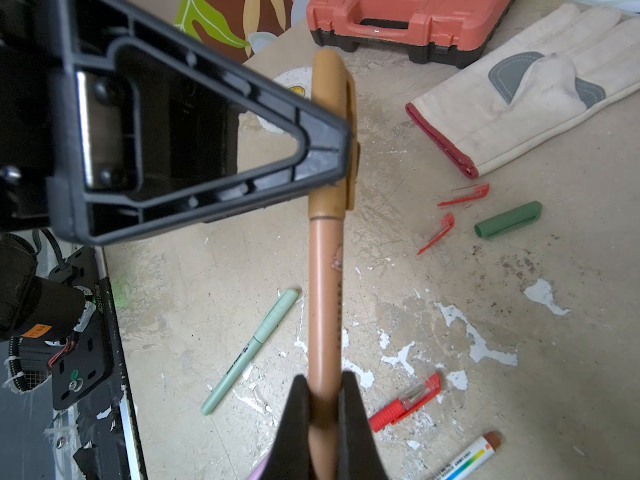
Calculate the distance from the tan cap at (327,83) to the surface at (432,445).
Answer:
Around 242 millimeters.
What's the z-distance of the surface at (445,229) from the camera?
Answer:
Around 272 millimeters.
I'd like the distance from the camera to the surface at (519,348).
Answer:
Around 218 millimeters.
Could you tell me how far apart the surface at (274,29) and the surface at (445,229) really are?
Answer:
Around 522 millimeters.
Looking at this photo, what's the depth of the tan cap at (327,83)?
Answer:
Around 93 millimeters.
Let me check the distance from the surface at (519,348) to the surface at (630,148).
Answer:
Around 214 millimeters.
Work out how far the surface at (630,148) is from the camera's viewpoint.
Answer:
Around 260 millimeters.
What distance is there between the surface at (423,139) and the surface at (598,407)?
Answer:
Around 268 millimeters.
